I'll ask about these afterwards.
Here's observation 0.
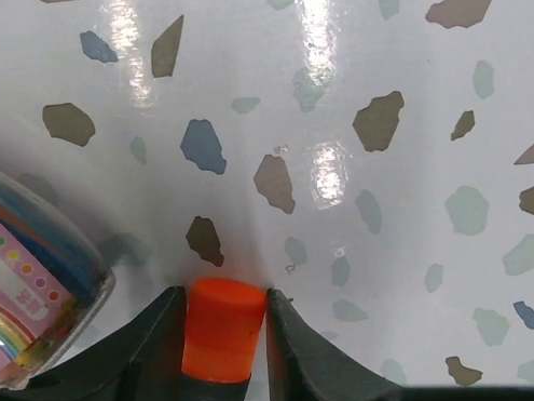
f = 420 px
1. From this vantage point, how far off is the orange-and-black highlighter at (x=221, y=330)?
5.3 in
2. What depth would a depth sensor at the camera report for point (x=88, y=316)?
4.3 in
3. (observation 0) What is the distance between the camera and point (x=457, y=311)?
6.4 in
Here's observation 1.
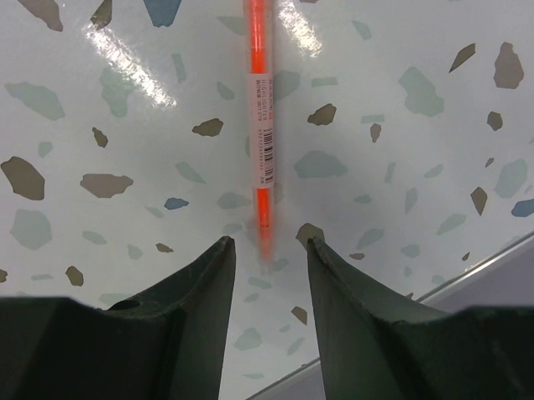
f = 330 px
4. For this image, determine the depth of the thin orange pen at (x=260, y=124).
5.2 in
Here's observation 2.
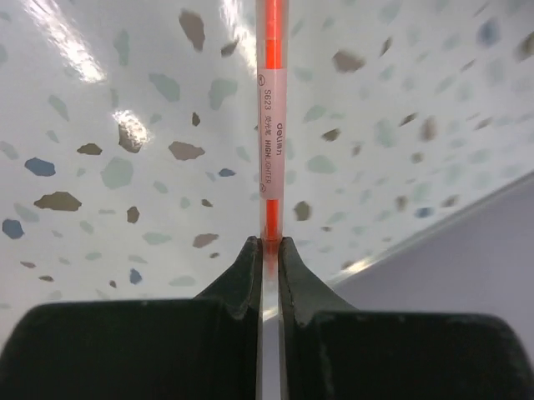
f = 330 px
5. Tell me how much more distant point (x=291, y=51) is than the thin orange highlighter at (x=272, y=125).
3.3 in
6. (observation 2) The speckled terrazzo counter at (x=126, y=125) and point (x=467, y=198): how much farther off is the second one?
4.1 in
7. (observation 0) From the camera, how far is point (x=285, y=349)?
3.5 in
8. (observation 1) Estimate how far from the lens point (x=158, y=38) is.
4.8 in
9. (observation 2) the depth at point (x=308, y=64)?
8.1 in
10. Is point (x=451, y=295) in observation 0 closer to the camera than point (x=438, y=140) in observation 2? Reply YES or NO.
YES
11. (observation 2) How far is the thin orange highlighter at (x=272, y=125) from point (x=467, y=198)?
10.2 in
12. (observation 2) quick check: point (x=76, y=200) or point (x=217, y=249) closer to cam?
point (x=76, y=200)
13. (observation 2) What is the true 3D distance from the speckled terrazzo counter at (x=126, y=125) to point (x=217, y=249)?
4.5 in
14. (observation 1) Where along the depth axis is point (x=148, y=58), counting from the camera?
4.9 in
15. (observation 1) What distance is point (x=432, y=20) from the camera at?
5.0 in
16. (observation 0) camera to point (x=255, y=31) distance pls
5.0 in
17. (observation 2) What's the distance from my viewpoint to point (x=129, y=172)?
8.4 in
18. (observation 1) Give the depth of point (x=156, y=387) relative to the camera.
2.3 in
